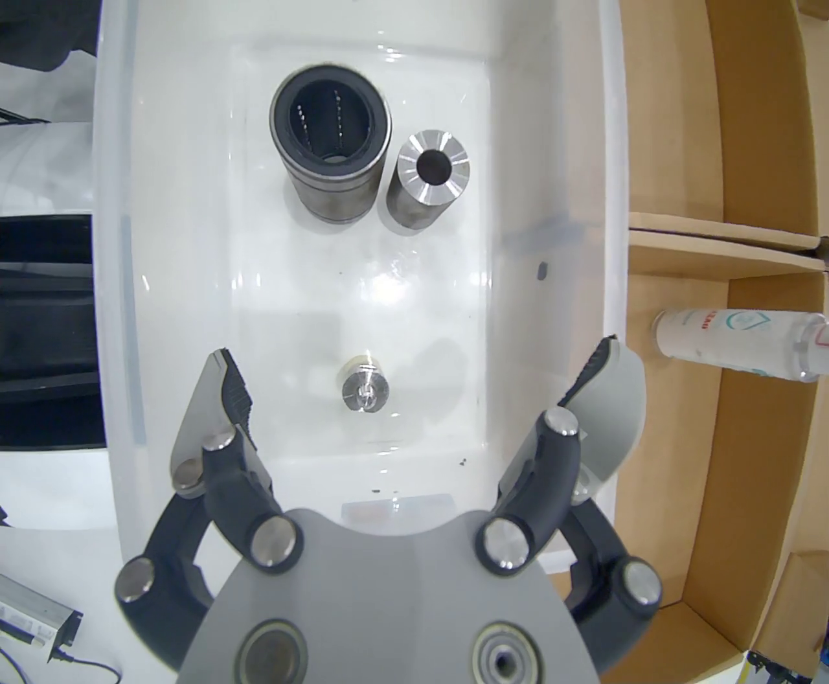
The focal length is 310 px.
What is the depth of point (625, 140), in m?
0.118
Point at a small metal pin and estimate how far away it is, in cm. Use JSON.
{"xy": [364, 391], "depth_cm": 16.6}
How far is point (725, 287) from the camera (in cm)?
24.4
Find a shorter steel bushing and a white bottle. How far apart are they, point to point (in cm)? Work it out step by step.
Shorter steel bushing: pixel (427, 177), depth: about 16.4 cm
White bottle: pixel (731, 344), depth: about 17.9 cm
Difference across the image: about 21.4 cm
Depth difference = 17.9 - 16.4 = 1.5 cm
Total distance = sqrt(difference across the image^2 + depth difference^2) = sqrt(21.4^2 + 1.5^2) = 21.5 cm
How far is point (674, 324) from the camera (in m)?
0.218
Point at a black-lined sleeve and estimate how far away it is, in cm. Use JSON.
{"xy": [331, 149], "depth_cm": 17.2}
